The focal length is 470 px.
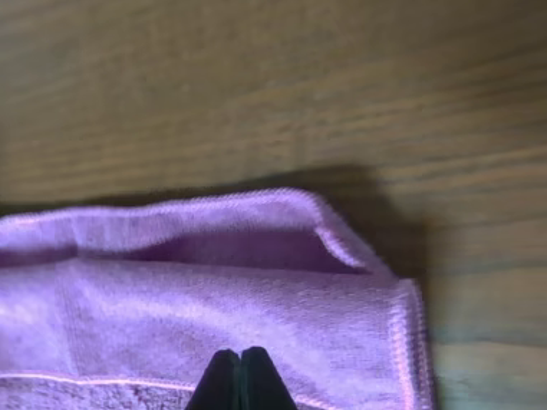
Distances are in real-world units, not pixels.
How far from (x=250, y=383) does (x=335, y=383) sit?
0.11 m

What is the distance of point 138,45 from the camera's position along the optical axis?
0.714 ft

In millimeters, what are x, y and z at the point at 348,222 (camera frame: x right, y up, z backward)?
(29, -7, -187)

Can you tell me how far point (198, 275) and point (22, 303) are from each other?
10.8 centimetres

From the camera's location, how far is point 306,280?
0.18 meters

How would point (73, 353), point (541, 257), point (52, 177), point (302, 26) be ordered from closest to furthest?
point (541, 257) → point (302, 26) → point (73, 353) → point (52, 177)

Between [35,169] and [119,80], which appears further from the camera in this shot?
[35,169]

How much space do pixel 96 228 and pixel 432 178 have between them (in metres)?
0.16

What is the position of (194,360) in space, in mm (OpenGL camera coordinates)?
(-35, -68, -199)

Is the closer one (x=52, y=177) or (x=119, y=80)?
(x=119, y=80)

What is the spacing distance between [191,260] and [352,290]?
0.08 meters

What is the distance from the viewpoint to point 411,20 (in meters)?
0.17

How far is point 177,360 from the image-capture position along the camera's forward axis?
203mm

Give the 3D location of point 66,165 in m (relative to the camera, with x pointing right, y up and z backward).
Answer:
(-0.110, 0.021, -0.240)

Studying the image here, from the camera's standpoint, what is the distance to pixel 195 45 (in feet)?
0.68

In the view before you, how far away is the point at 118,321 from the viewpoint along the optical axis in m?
0.21

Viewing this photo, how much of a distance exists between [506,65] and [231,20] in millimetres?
107

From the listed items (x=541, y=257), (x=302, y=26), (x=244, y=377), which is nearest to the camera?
(x=244, y=377)

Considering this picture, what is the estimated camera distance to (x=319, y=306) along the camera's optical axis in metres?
0.17

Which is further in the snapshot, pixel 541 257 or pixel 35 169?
pixel 35 169

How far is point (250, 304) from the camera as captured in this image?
0.601ft

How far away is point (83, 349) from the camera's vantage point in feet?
0.72

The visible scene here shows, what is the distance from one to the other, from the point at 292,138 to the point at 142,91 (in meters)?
0.08
